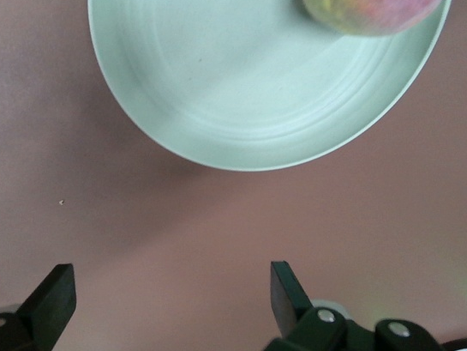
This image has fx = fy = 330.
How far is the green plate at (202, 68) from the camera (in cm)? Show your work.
Real span ~ 22.8 cm
Opposite edges: (96, 55), (428, 55)
Span in pixels = 428 - 96 = 332 px
Distance = focal length * real span / span in pixels = 330 * 22.8 / 332 = 22.7 cm
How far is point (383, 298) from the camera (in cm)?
41.6
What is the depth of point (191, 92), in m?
0.255
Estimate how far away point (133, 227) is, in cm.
34.3
